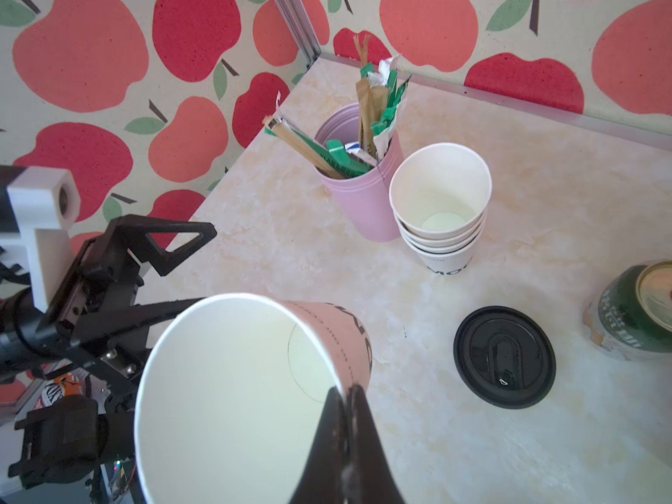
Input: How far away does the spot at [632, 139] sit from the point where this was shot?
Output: 351 millimetres
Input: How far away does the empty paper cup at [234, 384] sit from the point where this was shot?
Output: 145 millimetres
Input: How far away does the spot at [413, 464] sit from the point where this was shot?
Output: 326 millimetres
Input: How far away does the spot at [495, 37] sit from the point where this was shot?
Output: 394 millimetres
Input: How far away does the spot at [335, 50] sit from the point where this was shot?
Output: 660 millimetres
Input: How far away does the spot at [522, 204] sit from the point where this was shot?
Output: 369 millimetres
